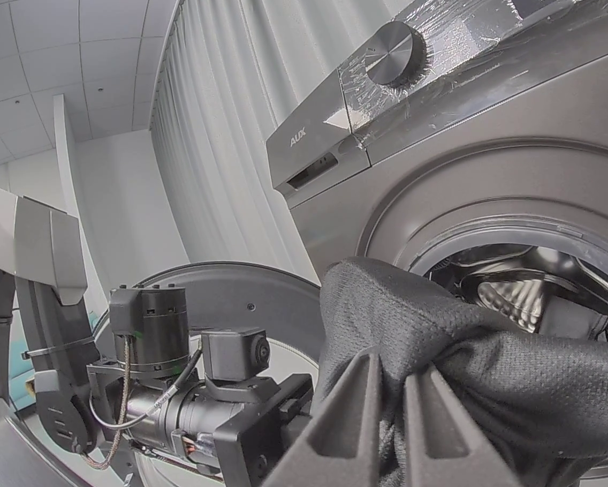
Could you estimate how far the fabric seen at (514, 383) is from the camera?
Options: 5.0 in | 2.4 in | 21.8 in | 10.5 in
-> 2.4 in
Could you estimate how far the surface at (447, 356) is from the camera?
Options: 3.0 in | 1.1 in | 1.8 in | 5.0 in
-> 3.0 in
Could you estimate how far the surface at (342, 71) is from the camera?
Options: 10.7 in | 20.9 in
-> 10.7 in
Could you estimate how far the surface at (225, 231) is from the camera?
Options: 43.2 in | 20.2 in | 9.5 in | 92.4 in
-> 92.4 in
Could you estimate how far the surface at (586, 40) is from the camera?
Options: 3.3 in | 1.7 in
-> 3.3 in
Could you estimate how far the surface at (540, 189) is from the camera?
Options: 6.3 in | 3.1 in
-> 6.3 in
